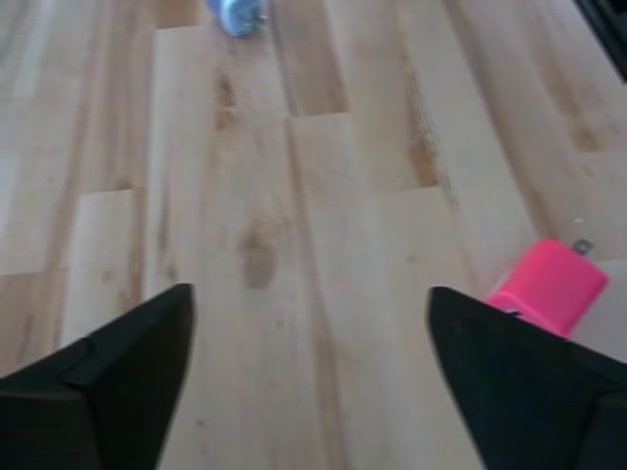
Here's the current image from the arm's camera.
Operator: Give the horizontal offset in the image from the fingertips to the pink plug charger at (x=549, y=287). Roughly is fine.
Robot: About 11 centimetres right, I think.
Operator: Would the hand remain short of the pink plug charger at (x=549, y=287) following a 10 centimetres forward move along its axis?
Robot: No.
